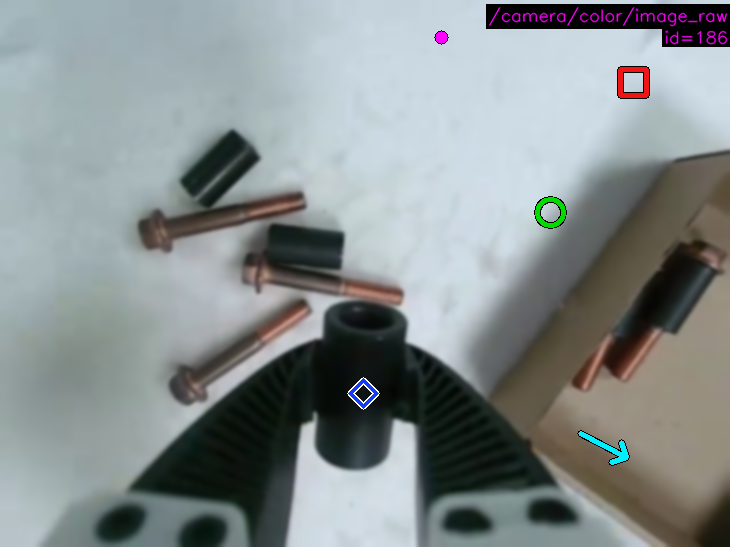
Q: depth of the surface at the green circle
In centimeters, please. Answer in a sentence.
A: The surface at the green circle sits 24.1 cm from the camera.
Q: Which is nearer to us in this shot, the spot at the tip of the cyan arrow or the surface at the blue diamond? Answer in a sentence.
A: Between the spot at the tip of the cyan arrow and the surface at the blue diamond, the one that comes first in depth is the surface at the blue diamond.
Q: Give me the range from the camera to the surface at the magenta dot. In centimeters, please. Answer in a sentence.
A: The depth of the surface at the magenta dot is 22.6 cm.
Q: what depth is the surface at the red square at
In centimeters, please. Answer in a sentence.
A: The range from the camera to the surface at the red square is 23.1 cm.
